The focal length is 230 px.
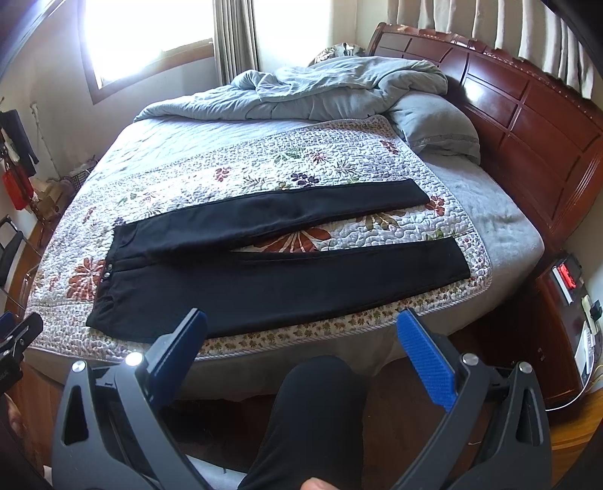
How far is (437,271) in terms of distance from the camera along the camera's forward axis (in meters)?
0.44

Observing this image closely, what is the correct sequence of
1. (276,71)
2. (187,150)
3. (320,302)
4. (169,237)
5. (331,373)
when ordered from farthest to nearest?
(276,71) > (187,150) > (169,237) > (320,302) > (331,373)

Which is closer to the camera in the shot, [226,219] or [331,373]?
[331,373]

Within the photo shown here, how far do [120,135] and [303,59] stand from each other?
66.96 inches

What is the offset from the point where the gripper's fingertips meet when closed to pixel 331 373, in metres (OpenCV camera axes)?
(0.045, 0.170, 0.207)

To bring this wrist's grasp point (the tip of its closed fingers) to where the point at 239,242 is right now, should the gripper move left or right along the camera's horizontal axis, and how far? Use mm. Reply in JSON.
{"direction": "left", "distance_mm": 140}

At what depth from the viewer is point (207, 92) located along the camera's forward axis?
121.6cm

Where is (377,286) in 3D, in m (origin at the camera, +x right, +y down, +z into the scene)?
(0.143, 0.074, 0.425)

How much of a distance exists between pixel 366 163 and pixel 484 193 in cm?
44.2

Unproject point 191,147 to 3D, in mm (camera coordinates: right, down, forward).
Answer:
(-508, -458, 896)

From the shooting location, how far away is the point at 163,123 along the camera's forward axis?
1138mm

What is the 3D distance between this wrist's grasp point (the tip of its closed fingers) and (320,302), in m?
0.29

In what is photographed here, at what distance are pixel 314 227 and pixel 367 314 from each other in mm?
224

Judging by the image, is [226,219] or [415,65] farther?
[415,65]

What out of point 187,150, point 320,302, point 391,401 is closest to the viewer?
point 320,302

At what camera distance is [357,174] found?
644mm

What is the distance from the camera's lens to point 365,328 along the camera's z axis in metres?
0.39

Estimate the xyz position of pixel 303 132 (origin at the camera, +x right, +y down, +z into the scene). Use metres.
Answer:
(0.004, -0.458, 0.841)

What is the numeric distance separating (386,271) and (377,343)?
0.16m

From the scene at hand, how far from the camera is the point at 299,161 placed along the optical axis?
0.70 metres

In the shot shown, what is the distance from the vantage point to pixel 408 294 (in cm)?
41.5

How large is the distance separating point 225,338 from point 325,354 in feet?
0.64

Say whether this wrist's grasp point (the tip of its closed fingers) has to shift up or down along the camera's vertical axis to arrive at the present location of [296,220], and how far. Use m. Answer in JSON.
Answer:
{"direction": "up", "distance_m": 0.097}

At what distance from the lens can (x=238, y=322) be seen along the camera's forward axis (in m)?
0.39

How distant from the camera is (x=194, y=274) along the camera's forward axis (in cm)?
44.7

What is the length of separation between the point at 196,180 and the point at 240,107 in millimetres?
568

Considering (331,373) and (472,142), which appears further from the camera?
(472,142)
